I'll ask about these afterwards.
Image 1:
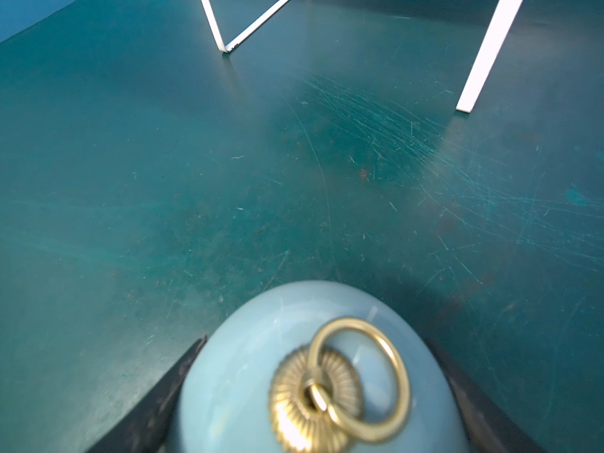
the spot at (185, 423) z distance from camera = 6.7 centimeters
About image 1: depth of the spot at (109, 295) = 18.5 centimeters
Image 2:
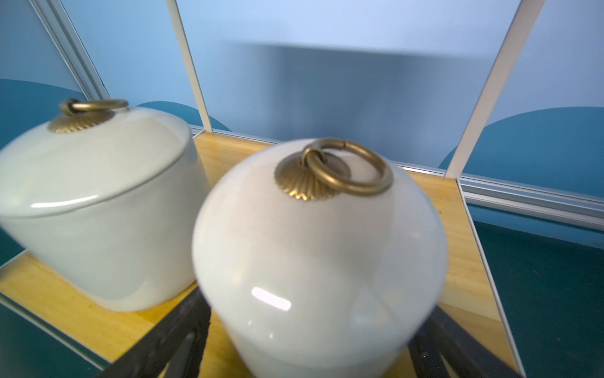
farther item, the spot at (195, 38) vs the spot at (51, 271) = the spot at (195, 38)
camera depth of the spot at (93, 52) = 48.6 centimeters
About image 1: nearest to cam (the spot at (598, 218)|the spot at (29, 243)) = the spot at (598, 218)
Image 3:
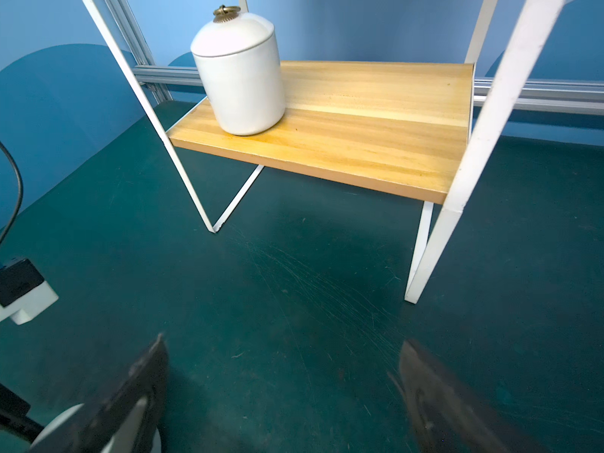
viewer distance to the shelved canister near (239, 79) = 21.5 centimeters
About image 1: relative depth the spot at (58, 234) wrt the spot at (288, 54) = -9.1 centimeters
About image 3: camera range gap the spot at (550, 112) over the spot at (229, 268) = 8.0 centimeters
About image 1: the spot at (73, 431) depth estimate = 15.0 centimeters
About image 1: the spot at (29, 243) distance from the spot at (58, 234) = 2.4 centimeters
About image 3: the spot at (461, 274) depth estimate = 33.1 centimeters
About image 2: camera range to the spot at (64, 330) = 11.4 centimeters
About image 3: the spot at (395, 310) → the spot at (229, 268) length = 21.9 centimeters
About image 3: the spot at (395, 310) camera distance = 31.0 centimeters
